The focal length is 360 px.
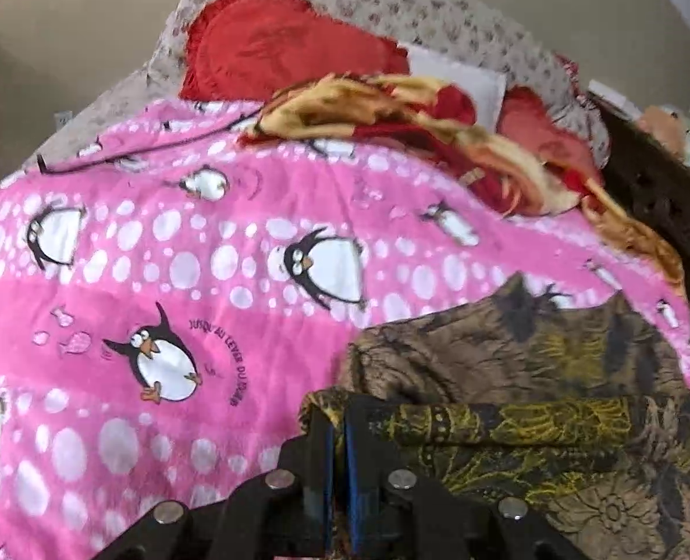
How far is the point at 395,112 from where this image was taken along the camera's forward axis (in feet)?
0.969

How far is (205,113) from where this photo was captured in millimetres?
460

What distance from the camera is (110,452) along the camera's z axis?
110 millimetres

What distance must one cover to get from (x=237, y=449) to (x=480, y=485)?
11.2 centimetres

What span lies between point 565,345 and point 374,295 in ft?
0.499

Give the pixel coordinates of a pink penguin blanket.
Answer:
(142, 268)

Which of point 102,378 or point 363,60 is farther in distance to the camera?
point 363,60

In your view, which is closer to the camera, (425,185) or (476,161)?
(425,185)

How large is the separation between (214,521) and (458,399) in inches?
5.73

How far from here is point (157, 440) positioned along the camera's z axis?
124 millimetres

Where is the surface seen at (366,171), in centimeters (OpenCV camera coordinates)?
(1.7, -8.5, 27.0)

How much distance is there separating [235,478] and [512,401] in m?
0.159

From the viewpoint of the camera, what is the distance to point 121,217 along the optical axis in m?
0.190

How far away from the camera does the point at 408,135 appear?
0.303 metres

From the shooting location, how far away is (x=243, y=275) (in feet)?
0.639

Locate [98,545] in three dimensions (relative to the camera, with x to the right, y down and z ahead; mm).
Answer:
(-96, 100, 83)

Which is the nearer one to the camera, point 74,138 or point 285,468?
point 285,468

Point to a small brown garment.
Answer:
(521, 371)

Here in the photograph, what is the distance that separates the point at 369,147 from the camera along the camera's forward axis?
0.955 ft
